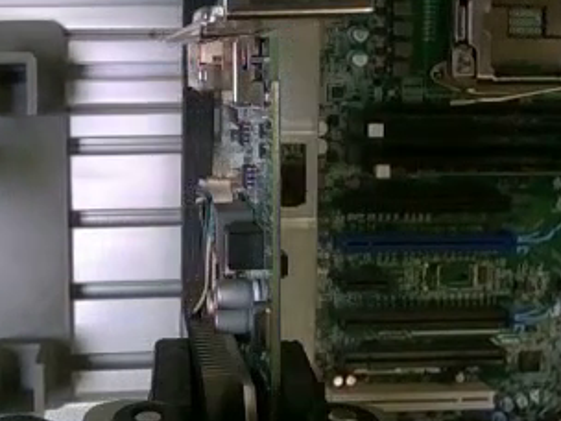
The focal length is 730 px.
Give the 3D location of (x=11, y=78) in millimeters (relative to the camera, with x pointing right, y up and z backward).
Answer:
(-131, 64, -341)

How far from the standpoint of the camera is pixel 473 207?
402mm

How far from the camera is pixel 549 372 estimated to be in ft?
1.39

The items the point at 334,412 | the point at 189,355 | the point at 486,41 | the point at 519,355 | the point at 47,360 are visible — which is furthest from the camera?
the point at 519,355

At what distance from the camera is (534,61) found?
396 millimetres

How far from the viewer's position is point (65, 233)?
379 mm

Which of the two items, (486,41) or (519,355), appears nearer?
(486,41)

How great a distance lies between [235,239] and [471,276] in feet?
0.88

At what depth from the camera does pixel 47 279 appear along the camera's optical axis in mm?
380

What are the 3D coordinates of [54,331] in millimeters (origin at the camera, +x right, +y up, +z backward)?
(-121, -65, -385)

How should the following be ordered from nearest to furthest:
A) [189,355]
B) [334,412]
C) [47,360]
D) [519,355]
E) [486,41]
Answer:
[334,412] → [189,355] → [47,360] → [486,41] → [519,355]

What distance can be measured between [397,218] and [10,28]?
0.738 feet

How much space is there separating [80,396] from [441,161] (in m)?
0.23

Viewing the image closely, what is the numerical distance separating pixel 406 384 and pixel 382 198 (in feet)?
0.33

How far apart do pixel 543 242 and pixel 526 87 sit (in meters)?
0.08

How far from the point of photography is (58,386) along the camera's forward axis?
383 mm

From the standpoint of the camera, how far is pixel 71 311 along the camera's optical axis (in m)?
0.39

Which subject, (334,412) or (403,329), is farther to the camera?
(403,329)

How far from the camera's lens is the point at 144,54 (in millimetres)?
378

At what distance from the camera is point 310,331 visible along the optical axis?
237 millimetres

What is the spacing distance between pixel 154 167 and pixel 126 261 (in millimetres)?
53

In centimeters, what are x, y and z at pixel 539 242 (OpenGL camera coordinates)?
(13.6, -1.6, -41.2)

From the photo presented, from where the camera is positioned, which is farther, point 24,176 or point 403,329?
point 403,329
